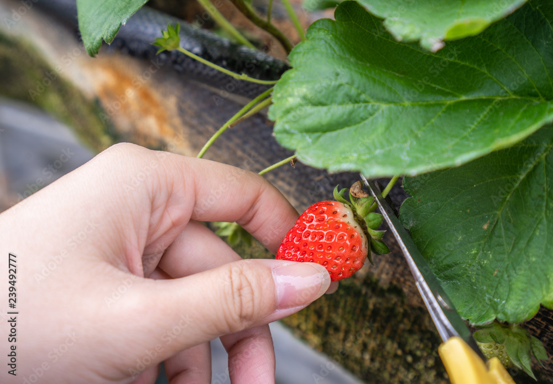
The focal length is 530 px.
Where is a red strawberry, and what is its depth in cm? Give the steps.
Location: (327, 239)
Opposite edges: (288, 232), (368, 247)
Size in the image = sqrt((368 - 288)^2 + (247 - 232)^2) = 81 px
True size ≈ 2.5 cm
Depth = focal length * true size / size in the image = 530 * 2.5 / 81 = 16.4 cm
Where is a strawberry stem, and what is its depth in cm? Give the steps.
Location: (224, 69)
Opposite edges: (177, 50), (275, 83)
Size in the image = sqrt((275 - 177)^2 + (83 - 50)^2) = 103 px
True size ≈ 4.0 cm
Depth = focal length * true size / size in the image = 530 * 4.0 / 103 = 20.6 cm
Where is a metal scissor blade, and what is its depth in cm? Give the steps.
Location: (426, 279)
Opposite edges: (363, 176), (482, 358)
Size in the image = sqrt((482 - 363)^2 + (358 - 176)^2) = 217 px
True size ≈ 6.0 cm
Depth = focal length * true size / size in the image = 530 * 6.0 / 217 = 14.7 cm
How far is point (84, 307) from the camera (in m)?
0.143
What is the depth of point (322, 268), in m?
0.159
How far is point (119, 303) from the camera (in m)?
0.143
